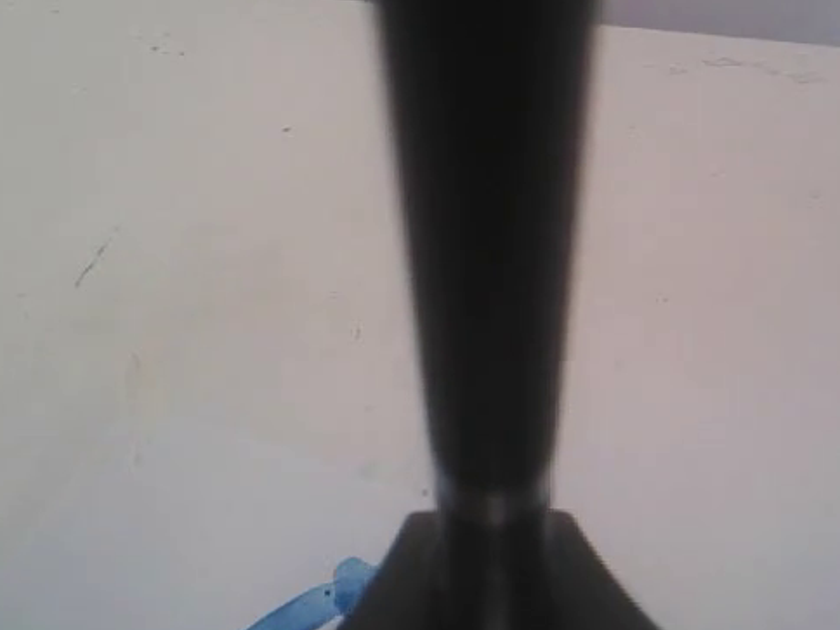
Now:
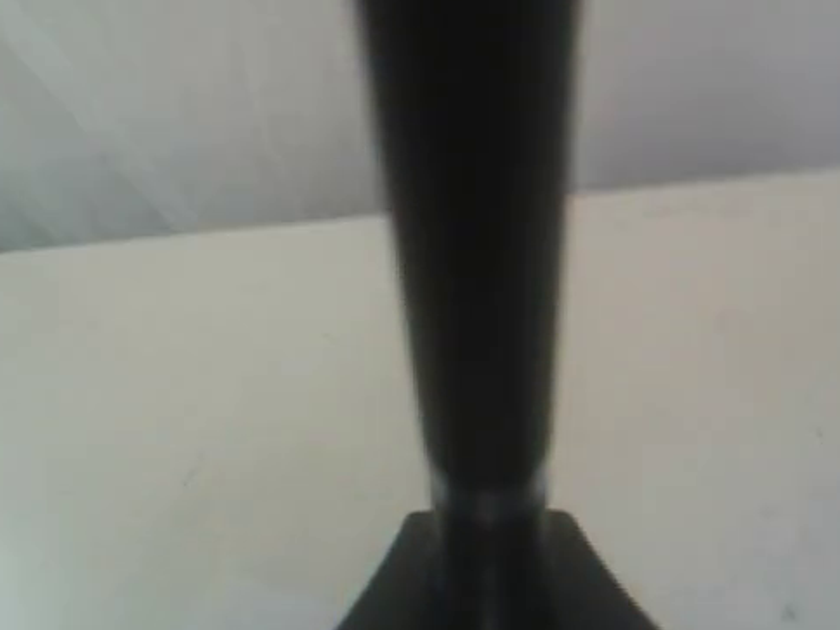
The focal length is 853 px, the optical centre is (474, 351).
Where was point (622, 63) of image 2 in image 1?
out of view
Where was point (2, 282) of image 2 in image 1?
out of view
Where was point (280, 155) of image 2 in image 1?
out of view
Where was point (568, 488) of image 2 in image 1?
[651, 358]
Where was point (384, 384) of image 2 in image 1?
[386, 204]
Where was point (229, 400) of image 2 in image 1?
[155, 187]
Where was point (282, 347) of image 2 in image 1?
[231, 138]
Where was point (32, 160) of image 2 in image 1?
out of view
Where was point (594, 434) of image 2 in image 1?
[678, 303]
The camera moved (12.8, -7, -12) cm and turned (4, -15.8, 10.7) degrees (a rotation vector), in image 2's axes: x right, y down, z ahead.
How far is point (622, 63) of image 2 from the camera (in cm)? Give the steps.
Match in image 1: out of view, so can't triangulate
Depth by eye ≈ 62.3 cm
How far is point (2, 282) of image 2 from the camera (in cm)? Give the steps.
Match in image 1: out of view, so can't triangulate
Depth by eye ≈ 91.0 cm
